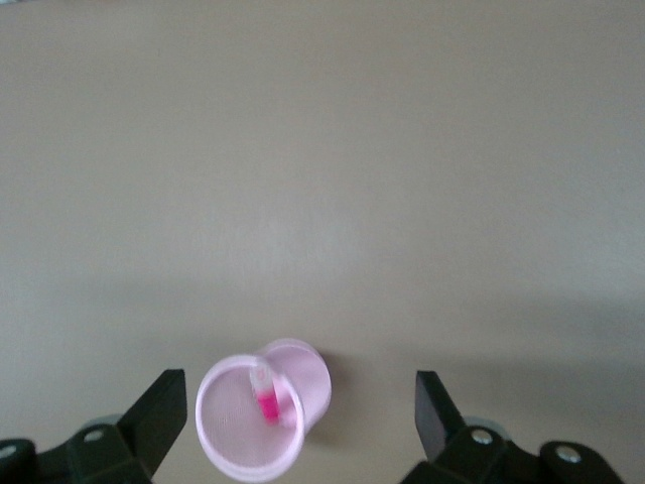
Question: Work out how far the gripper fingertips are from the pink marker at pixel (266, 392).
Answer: 19.4 cm

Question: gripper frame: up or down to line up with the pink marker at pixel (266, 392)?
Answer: down

